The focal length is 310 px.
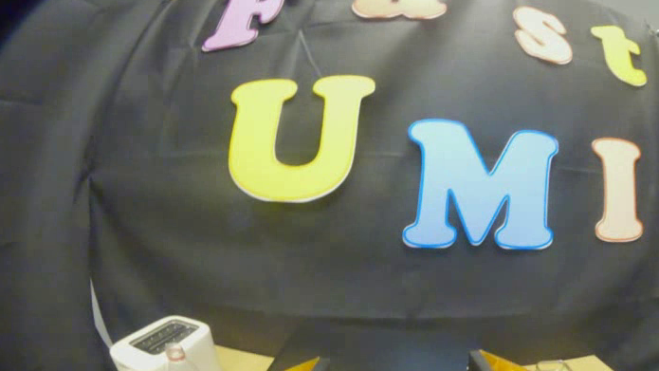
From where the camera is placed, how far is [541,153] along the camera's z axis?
60.8 cm

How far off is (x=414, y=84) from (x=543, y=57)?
40.8 centimetres

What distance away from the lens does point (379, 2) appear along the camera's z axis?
2.405 feet

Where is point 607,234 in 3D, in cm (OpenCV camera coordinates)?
(72.4, 12.0, 54.0)

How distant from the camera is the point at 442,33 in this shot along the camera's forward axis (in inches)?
27.06

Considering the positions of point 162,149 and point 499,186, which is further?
point 162,149

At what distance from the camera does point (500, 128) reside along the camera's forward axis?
65.3cm

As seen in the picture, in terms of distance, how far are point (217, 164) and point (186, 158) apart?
108 mm

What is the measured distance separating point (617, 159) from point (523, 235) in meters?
0.39

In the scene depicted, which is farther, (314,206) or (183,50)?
(183,50)

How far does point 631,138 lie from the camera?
22.48 inches

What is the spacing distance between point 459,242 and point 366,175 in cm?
28.8

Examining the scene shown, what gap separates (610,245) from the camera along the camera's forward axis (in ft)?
1.80

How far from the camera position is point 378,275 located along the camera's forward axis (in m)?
0.69

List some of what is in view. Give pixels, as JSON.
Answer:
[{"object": "white toaster", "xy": [164, 349]}]

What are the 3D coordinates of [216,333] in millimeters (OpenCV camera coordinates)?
(-354, 464, 747)

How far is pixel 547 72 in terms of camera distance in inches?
24.93
